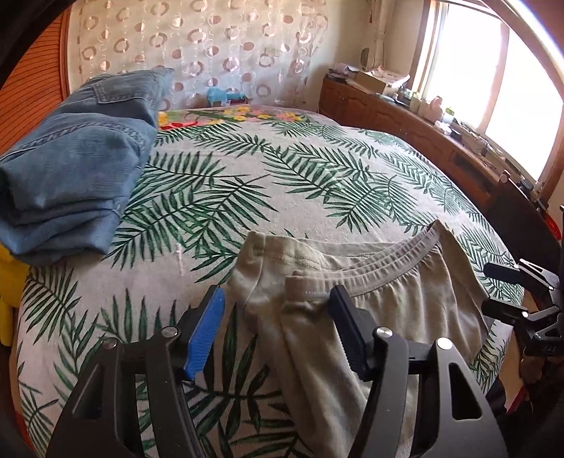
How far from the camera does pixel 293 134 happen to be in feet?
1.098

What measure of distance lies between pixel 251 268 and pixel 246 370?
6.4 cm

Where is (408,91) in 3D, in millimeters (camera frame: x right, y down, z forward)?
(1203, -1323, 1382)

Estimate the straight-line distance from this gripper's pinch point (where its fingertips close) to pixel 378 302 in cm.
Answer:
7.0

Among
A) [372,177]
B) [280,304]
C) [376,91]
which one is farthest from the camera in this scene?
[376,91]

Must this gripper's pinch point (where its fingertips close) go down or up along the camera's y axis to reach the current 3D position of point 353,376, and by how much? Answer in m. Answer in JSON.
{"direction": "down", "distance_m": 0.039}

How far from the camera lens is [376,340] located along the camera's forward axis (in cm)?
7.1

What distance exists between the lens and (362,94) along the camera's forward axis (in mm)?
1532

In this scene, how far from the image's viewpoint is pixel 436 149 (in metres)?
1.074

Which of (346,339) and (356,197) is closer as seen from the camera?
(346,339)

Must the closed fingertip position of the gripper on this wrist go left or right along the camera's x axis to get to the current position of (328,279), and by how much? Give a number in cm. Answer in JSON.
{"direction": "right", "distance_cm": 3.3}

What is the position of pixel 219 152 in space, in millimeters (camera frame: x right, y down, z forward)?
(-75, -112, 268)

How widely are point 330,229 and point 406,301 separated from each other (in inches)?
3.72

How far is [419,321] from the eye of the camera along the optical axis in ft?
0.415

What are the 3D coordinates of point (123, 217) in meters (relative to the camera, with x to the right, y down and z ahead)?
(-0.147, -0.019, 0.173)

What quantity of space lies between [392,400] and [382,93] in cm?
205.8

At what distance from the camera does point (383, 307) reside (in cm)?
13.1

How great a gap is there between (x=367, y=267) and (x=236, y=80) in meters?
2.195

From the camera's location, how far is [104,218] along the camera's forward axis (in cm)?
13.1

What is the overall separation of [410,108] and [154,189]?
2081 mm

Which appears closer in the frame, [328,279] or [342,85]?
[328,279]

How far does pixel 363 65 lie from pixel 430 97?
0.853m

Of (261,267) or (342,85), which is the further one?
(342,85)

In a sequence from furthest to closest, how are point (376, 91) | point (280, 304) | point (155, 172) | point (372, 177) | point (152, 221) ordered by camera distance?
point (376, 91)
point (372, 177)
point (155, 172)
point (152, 221)
point (280, 304)

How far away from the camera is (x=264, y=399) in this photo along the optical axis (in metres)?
0.100

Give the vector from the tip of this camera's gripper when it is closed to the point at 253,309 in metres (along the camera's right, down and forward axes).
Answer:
(-0.012, 0.007, -0.010)

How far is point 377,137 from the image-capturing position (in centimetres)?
41.1
